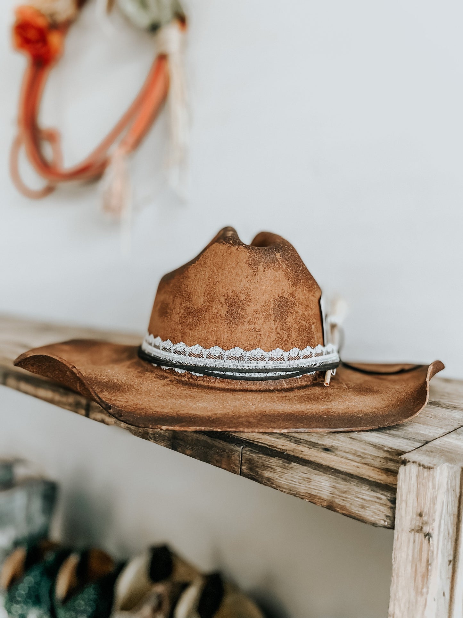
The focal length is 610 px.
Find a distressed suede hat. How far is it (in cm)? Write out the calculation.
Position in the image: (237, 354)
Edges: (18, 357), (441, 363)
Apparent span = √((441 - 18)² + (363 - 357)²) = 423 px
Physical span ≈ 36.3 cm
Depth = focal length × physical span / apparent span = 610 × 36.3 / 423 = 52.3 cm
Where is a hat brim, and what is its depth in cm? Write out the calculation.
Position in the image: (230, 398)
Edges: (17, 364), (425, 404)
Apparent span = √((425 - 17)² + (404 - 364)²) = 410 px
Physical span ≈ 33.6 cm
Depth = focal length × physical span / apparent span = 610 × 33.6 / 410 = 50.0 cm
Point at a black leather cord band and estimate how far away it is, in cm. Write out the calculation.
Position in the image: (238, 370)
Edges: (138, 355), (334, 368)
Apparent span = √((334 - 138)² + (368 - 355)²) = 196 px
Physical span ≈ 16.9 cm
Depth = focal length × physical span / apparent span = 610 × 16.9 / 196 = 52.6 cm
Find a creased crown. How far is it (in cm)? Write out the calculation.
Position in the image: (241, 298)
Edges: (154, 300), (319, 294)
Apparent span = √((319 - 154)² + (300 - 294)²) = 165 px
Physical span ≈ 14.4 cm
Depth = focal length × physical span / apparent span = 610 × 14.4 / 165 = 53.2 cm
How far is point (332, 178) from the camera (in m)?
0.736
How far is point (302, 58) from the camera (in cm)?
76.0
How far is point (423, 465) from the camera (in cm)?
39.5
